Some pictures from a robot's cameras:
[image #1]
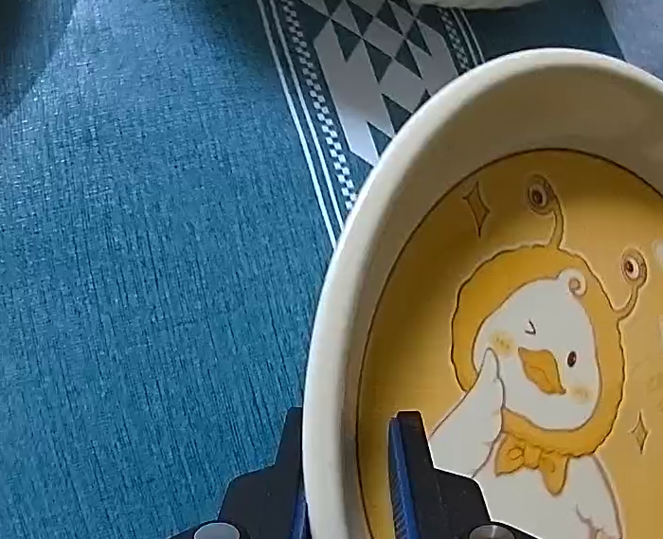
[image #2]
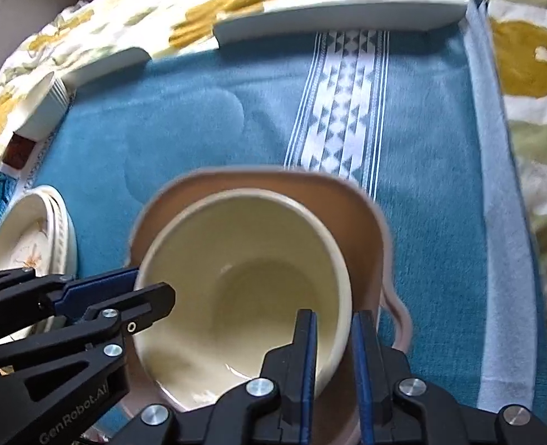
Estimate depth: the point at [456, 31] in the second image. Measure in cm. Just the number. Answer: 22.3
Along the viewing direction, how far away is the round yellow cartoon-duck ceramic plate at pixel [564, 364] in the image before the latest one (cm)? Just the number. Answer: 14.4
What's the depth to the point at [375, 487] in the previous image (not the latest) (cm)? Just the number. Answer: 11.3
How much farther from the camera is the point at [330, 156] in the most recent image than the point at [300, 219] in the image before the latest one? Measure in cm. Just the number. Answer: 8.3
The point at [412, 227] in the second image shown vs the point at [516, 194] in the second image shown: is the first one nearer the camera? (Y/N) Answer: N
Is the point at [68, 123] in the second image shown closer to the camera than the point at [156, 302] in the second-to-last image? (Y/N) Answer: N
